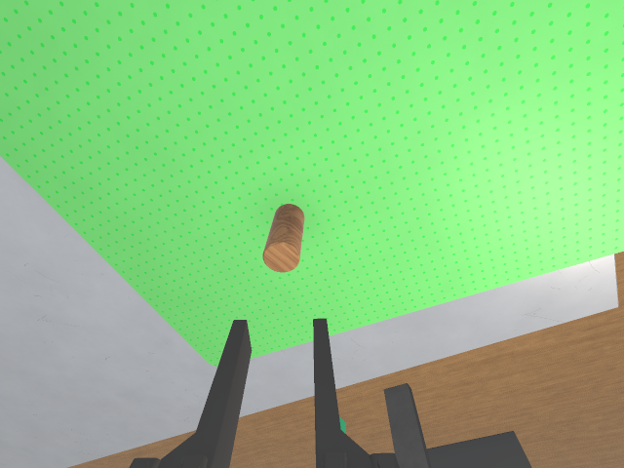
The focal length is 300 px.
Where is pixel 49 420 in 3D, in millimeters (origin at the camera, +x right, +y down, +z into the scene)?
(-439, 312, 508)

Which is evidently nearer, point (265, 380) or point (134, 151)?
point (134, 151)

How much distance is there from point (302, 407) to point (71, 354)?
1.768m

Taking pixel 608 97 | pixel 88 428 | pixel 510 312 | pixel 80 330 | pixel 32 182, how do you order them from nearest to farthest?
pixel 608 97 < pixel 32 182 < pixel 510 312 < pixel 80 330 < pixel 88 428

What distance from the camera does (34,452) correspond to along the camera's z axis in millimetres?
573

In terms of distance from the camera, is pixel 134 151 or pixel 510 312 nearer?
pixel 134 151

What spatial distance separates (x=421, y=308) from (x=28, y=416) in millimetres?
653

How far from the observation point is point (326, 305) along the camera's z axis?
0.345 meters

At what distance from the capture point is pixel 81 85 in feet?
0.765

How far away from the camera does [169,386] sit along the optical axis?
0.444m

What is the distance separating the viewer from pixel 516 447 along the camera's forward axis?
1887mm

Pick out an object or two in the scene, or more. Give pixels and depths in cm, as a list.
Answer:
- cylinder (285, 239): 22.8 cm

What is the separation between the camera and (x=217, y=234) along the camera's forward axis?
300 mm

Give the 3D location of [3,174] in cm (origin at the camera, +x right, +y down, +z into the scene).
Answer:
(-28.1, -5.5, 27.7)

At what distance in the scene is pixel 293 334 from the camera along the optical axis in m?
0.373

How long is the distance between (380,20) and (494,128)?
120mm

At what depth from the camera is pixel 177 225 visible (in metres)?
0.296

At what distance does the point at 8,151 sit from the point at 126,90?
0.425 ft
